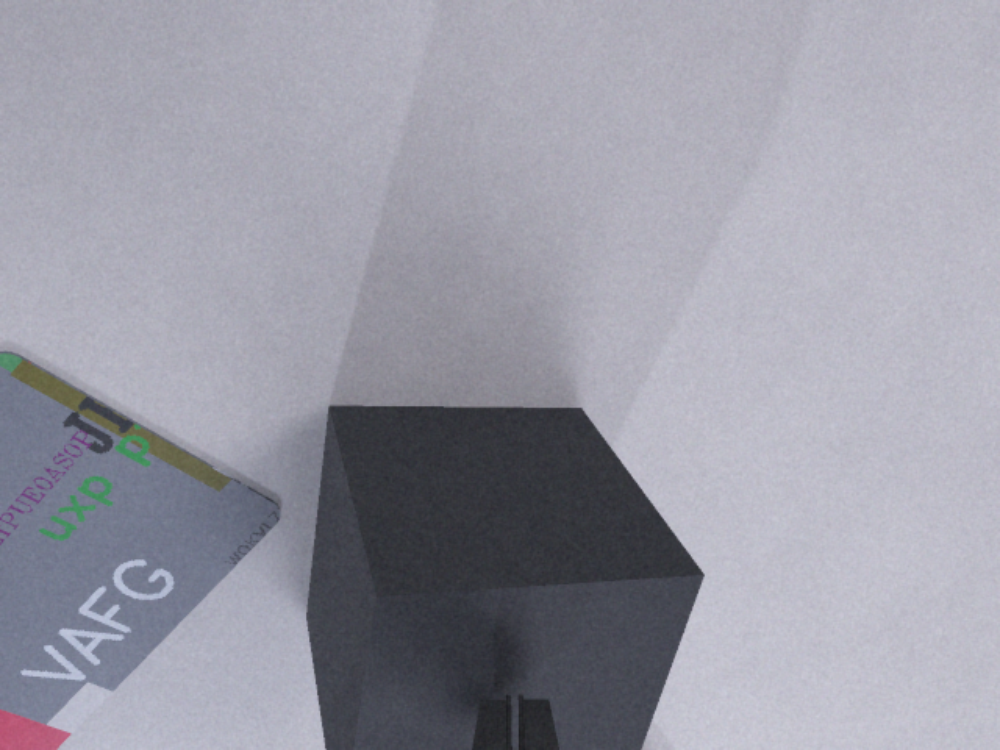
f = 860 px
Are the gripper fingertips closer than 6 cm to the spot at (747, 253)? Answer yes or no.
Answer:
no
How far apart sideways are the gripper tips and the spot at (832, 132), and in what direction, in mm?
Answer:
56 mm to the right
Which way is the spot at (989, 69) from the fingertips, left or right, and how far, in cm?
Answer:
8.6 cm to the right
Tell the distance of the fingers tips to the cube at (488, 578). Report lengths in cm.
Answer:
2.3 cm
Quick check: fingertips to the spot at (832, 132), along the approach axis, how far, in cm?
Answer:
7.2 cm
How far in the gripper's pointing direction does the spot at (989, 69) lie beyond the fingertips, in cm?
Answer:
8.1 cm
